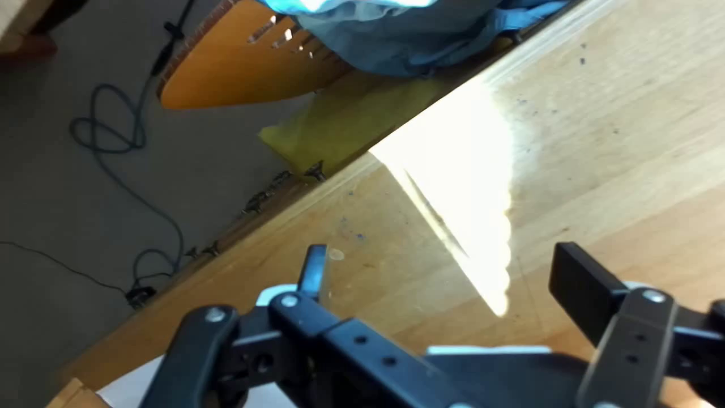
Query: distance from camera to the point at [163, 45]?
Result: about 1.272 m
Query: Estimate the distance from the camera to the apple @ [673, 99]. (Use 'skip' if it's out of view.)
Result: skip
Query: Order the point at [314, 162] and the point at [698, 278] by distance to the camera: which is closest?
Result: the point at [698, 278]
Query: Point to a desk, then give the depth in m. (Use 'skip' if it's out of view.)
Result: [612, 170], 0.365 m
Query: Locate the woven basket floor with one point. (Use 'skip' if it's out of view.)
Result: skip
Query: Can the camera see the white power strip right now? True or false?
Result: false
